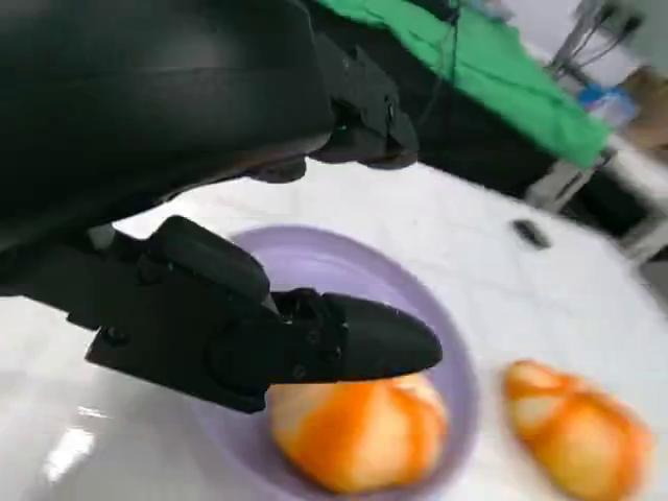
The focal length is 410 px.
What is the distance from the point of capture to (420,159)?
0.739 m

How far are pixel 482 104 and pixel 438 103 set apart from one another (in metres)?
0.073

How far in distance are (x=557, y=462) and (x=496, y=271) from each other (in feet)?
0.720

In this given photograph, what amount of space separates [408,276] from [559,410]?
13.9 cm

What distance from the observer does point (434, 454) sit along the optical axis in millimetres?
210

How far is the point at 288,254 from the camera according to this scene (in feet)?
1.029

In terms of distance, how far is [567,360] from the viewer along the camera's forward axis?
387 millimetres

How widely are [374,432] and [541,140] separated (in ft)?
2.190

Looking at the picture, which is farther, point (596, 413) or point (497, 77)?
point (497, 77)

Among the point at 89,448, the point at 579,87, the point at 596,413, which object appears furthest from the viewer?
the point at 579,87

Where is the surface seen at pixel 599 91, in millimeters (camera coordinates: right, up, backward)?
(637, 396, -996)

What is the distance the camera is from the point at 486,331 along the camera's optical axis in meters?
0.368

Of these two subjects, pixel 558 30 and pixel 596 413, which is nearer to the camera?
pixel 596 413

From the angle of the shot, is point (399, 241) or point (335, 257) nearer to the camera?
point (335, 257)

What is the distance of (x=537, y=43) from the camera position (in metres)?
1.700

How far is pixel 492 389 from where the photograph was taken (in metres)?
0.318

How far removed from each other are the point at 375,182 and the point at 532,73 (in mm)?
633

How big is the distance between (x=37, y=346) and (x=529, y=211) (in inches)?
23.84

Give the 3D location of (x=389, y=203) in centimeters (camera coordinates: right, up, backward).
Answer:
(5.6, 5.5, -46.0)

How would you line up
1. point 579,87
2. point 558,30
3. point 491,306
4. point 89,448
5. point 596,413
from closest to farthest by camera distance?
1. point 89,448
2. point 596,413
3. point 491,306
4. point 579,87
5. point 558,30

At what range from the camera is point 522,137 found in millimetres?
711

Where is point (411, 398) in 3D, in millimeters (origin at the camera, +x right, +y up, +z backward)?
(37, -76, -212)

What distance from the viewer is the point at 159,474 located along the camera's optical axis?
0.617 ft
